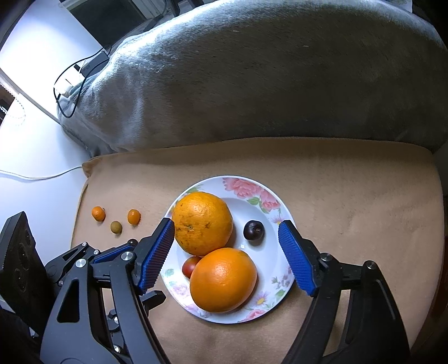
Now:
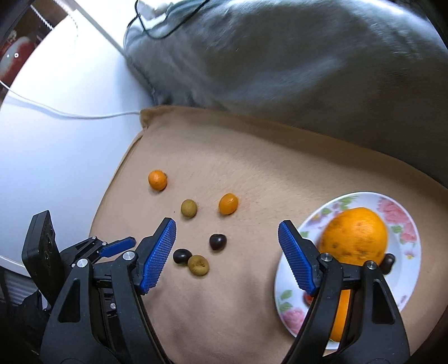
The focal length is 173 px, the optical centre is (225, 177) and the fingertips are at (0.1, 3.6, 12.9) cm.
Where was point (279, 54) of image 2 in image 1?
[122, 108]
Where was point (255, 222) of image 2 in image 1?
[149, 225]
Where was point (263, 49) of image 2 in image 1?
[116, 108]
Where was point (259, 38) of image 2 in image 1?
[110, 103]
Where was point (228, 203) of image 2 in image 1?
[131, 216]
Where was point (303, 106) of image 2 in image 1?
[148, 134]
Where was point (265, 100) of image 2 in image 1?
[132, 139]
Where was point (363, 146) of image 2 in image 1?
[210, 141]
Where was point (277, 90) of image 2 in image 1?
[133, 130]
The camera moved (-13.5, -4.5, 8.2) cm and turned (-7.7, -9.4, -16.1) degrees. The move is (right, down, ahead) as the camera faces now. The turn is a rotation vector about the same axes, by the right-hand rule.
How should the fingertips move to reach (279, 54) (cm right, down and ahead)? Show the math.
In image 1: (122, 108)
Lens distortion: too large to triangulate
Depth ≈ 13.1 cm
Right of the camera ≈ 5.3 cm
Down from the camera ≈ -11.9 cm
Offset = (right, down, depth) - fingertips = (5.3, -11.9, 13.1) - (0.1, 3.6, 12.9) = (5.2, -15.5, 0.2) cm
Is that point where the fingertips would close? no
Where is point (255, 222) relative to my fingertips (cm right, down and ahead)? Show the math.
In image 1: (149, 225)
Lens distortion: too large to triangulate
Depth ≈ 21.3 cm
Right of the camera ≈ 3.8 cm
Down from the camera ≈ 5.8 cm
Offset = (right, down, depth) - fingertips = (3.8, 5.8, 21.3) - (0.1, 3.6, 12.9) = (3.7, 2.2, 8.4) cm
Is that point where the fingertips would close? no
